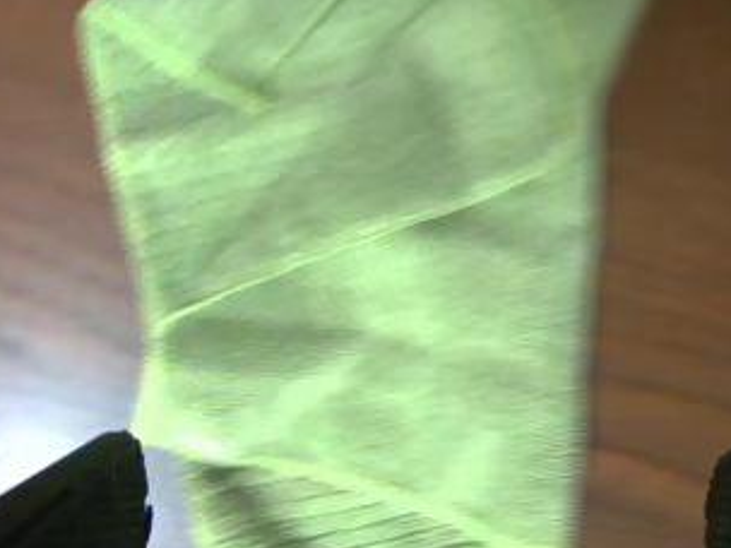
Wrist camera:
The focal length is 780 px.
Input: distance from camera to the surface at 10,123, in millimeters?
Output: 273 millimeters.
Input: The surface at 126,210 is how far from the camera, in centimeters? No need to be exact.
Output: 28 centimeters.
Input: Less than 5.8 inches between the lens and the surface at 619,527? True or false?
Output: False.
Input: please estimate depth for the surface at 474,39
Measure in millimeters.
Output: 268 millimeters.
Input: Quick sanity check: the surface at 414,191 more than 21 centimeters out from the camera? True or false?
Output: True.
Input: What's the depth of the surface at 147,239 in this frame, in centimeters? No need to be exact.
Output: 28 centimeters.
